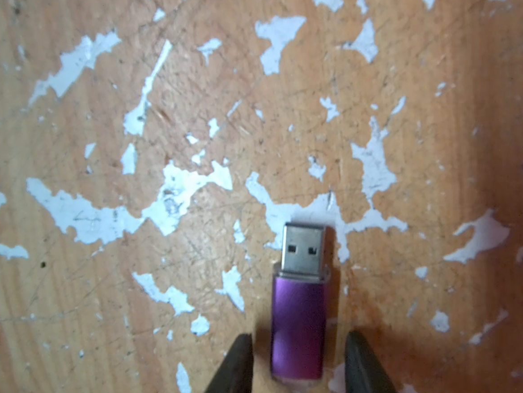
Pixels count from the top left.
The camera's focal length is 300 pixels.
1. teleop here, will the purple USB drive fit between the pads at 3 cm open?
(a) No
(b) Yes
(b) Yes
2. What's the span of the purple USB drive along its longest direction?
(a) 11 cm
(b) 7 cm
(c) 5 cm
(c) 5 cm
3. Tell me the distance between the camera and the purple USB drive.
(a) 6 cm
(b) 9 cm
(b) 9 cm
